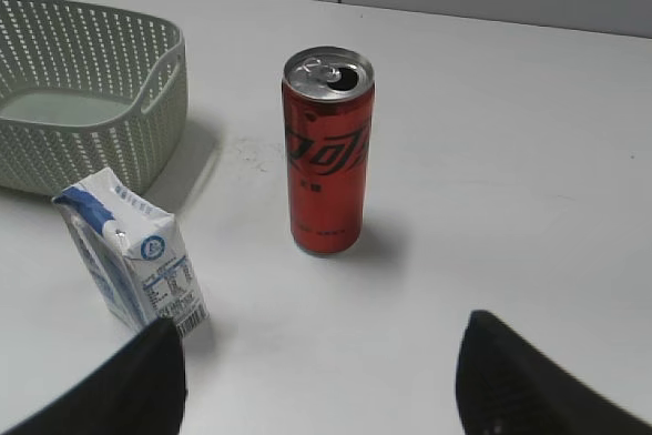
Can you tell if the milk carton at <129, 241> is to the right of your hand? No
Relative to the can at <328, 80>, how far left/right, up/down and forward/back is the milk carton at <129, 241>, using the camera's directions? Left: 10 cm; down: 9 cm; back: 3 cm
